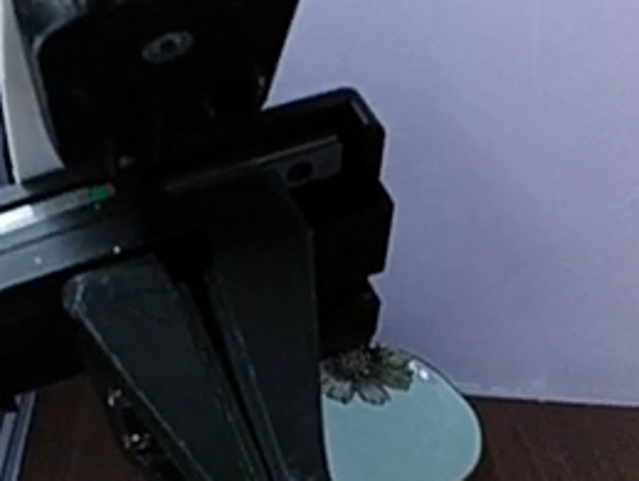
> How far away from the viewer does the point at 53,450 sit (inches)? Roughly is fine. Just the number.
22
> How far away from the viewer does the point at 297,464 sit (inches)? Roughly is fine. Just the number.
6
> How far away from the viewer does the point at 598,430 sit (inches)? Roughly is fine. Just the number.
28
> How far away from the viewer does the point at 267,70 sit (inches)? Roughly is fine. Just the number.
5
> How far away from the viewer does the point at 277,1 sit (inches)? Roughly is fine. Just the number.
4
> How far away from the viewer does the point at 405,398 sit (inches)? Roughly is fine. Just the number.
27
